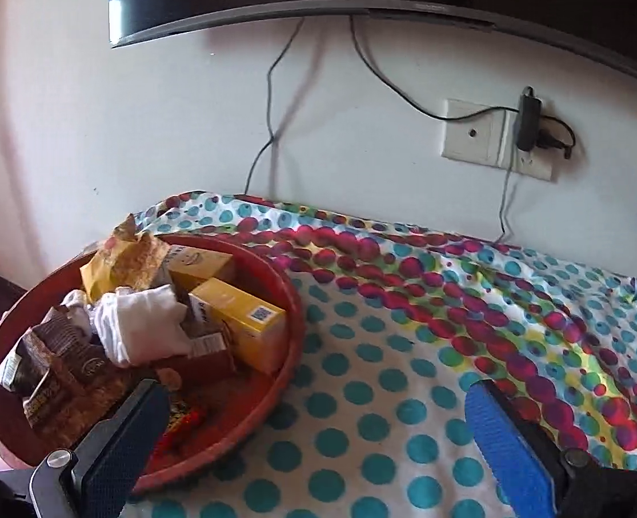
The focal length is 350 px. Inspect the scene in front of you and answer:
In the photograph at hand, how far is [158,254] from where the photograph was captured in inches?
12.18

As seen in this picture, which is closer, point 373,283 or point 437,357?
point 437,357

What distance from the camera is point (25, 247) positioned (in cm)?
100.6

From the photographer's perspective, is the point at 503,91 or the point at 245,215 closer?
the point at 503,91

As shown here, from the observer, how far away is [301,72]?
1.560ft

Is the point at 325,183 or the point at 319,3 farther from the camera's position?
the point at 325,183

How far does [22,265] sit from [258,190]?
1.246 metres

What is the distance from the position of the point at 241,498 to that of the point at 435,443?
0.143m

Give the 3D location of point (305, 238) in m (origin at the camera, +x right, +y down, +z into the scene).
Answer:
(-0.017, -0.028, 0.472)

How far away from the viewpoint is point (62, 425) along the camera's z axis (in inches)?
7.77

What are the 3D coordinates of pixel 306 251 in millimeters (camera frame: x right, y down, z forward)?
(-16, -10, 458)

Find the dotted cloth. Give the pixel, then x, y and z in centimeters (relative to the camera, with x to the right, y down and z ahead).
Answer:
(375, 435), at (4.2, 12.9, 23.3)

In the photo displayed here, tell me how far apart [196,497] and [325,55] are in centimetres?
53.5

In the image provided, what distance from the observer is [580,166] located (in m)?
0.402

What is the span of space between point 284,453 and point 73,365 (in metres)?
0.176

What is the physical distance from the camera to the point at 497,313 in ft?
1.173

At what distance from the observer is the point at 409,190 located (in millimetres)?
515

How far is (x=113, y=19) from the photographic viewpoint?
0.396m

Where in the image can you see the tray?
[283,350]
